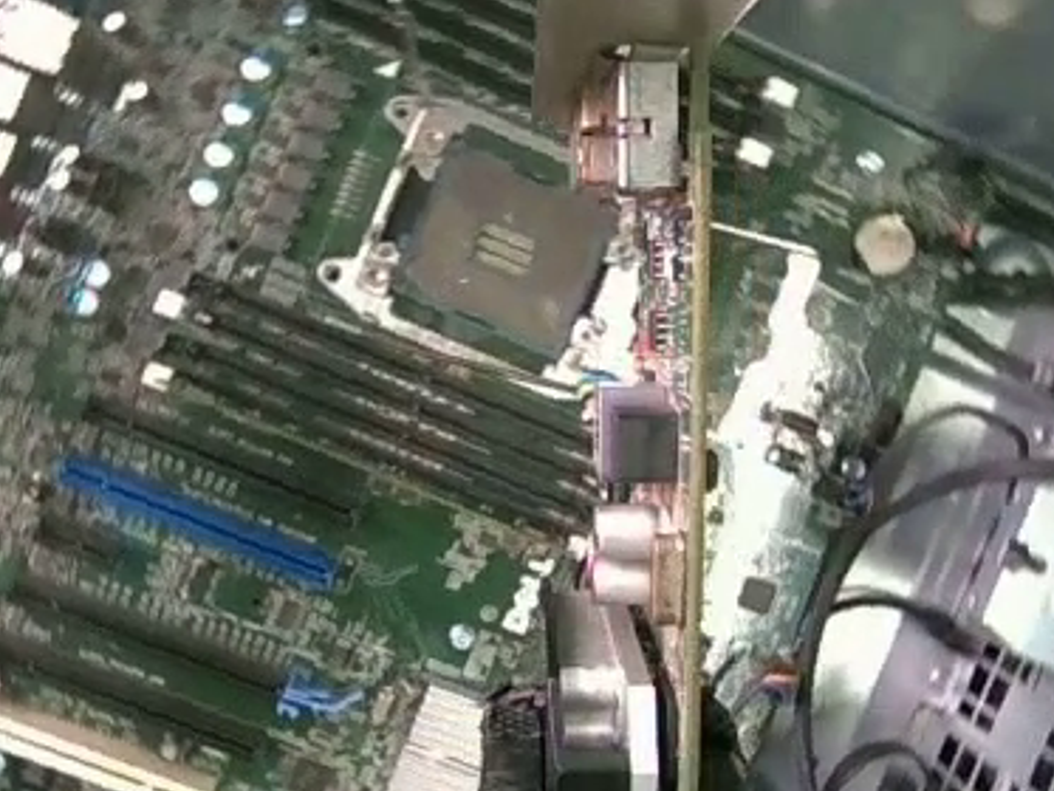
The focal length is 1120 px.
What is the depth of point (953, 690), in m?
0.388
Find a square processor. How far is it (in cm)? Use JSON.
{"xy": [507, 250], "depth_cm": 35.4}
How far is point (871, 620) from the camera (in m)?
0.384
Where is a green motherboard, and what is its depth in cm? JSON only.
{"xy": [306, 314], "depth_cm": 34.9}
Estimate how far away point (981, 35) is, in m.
0.278
